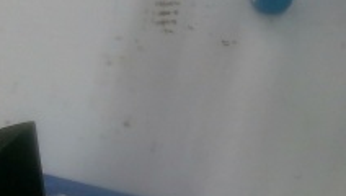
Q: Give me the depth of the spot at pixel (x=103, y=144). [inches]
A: about 16.0 in
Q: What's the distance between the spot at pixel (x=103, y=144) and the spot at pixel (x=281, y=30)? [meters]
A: about 0.237 m
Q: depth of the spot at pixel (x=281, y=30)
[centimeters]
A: about 39.2 cm
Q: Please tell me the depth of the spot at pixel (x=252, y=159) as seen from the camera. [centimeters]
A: about 37.6 cm
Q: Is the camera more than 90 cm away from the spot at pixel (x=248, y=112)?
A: no
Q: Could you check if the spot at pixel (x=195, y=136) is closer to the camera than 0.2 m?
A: no
